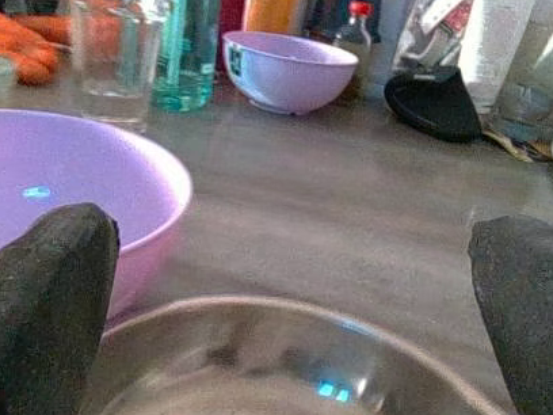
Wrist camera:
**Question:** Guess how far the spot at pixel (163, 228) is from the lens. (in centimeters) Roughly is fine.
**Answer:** 17 cm

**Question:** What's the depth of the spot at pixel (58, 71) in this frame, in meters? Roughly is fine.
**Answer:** 0.54 m

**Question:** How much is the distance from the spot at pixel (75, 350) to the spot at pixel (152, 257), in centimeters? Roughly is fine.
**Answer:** 10 cm

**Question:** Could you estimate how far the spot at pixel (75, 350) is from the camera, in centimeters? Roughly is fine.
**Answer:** 8 cm

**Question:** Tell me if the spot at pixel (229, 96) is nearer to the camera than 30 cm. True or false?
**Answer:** false

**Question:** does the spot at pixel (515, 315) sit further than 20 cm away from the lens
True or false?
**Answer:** false

